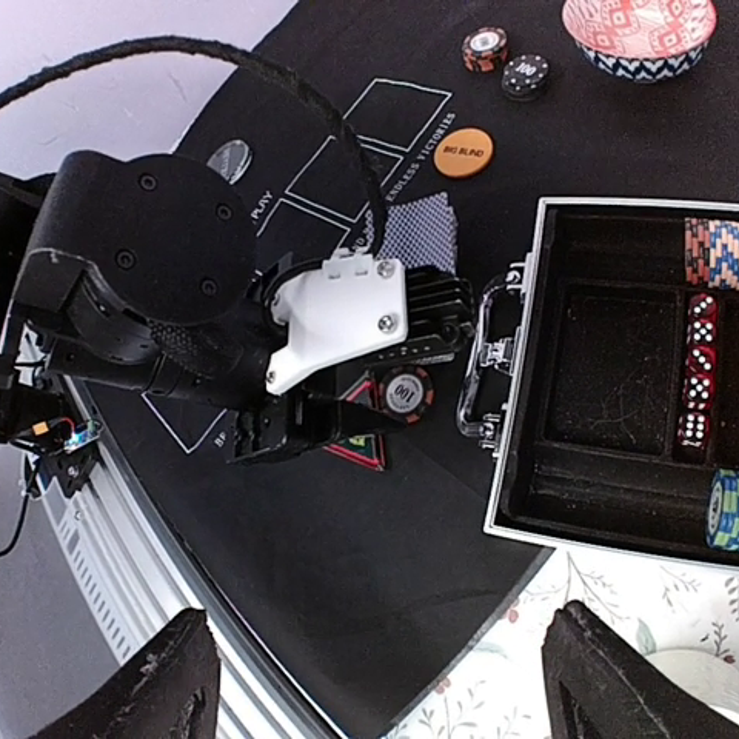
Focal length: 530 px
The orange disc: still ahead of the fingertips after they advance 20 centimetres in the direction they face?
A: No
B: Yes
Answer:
B: Yes
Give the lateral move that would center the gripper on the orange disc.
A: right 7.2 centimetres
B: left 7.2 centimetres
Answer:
A: right 7.2 centimetres
